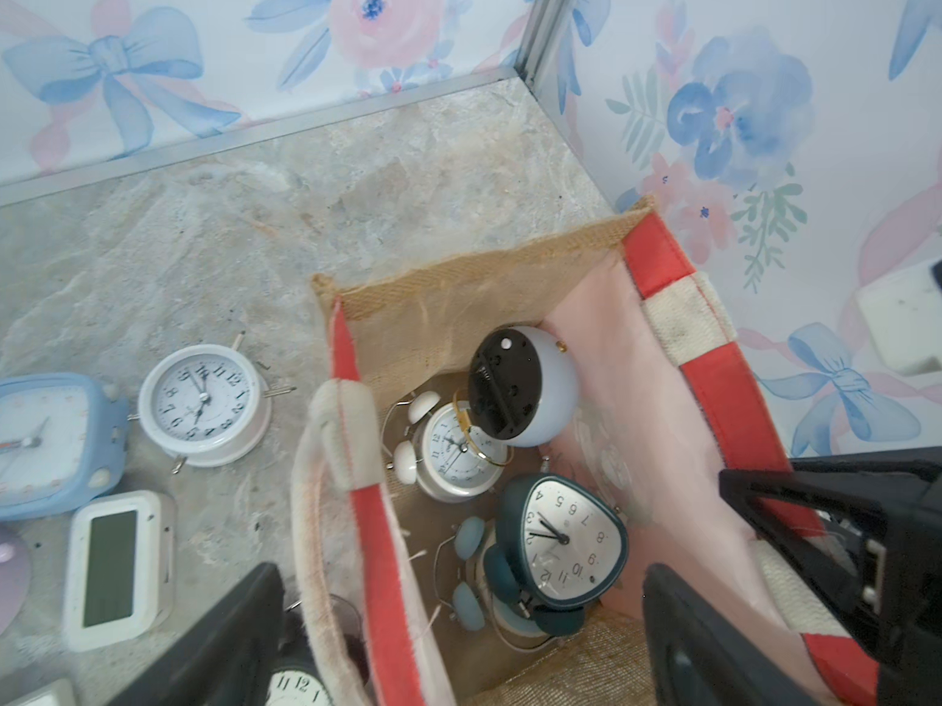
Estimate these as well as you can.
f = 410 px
Since the teal rounded-triangle clock seen at <562, 539> won't move, the blue square clock seen at <31, 443> must go to the right in the image to meet it.
The side of the image the blue square clock seen at <31, 443> must move toward to reach the white round clock seen at <201, 405> is the right.
If the robot picked up the pale blue dome clock seen at <541, 387>, it would carry it to the white round clock seen at <201, 405> by moving it to the left in the frame.
